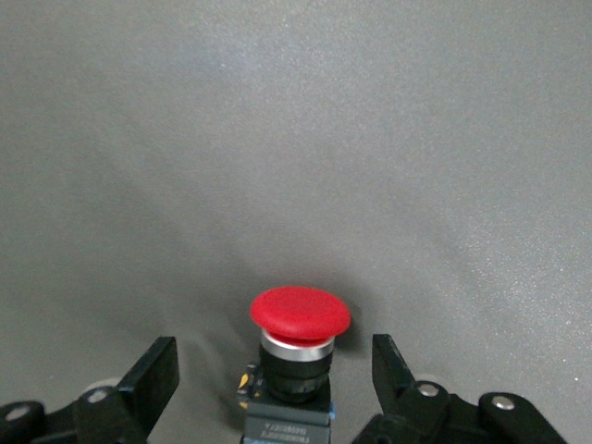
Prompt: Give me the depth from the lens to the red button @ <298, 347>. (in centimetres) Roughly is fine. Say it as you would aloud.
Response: Thirteen centimetres

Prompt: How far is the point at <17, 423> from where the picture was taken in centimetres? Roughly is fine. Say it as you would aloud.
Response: Nine centimetres

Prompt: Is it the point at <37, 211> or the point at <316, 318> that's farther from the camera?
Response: The point at <37, 211>

